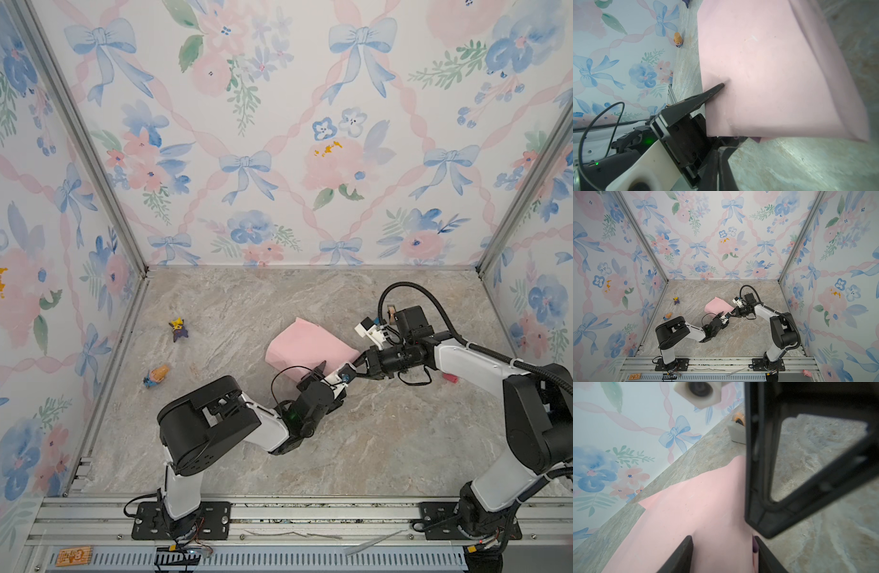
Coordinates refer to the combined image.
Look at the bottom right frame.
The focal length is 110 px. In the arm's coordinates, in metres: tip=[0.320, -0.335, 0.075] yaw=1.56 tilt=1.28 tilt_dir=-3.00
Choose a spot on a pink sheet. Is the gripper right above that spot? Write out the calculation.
Pink sheet: pixel (697, 514)
Spot straight below the gripper: (724, 539)
Error right in the image ~ -0.022 m
Error up in the image ~ 0.021 m
Image right, in the arm's axes = (cos(yaw), sin(yaw)) = (cos(1.56), sin(1.56)) = (0.011, 1.000)
Image up, in the arm's axes = (-sin(yaw), cos(yaw)) = (-1.000, 0.011)
Move = error right * image right + error up * image up = -0.022 * (0.011, 1.000) + 0.021 * (-1.000, 0.011) = (-0.021, -0.022) m
Goal = tip + move = (0.320, -0.335) + (-0.021, -0.022) = (0.299, -0.357) m
Distance to move = sqrt((-0.021)**2 + (-0.022)**2) = 0.030 m
Lined up (within 0.02 m)? 0.030 >= 0.02, so no
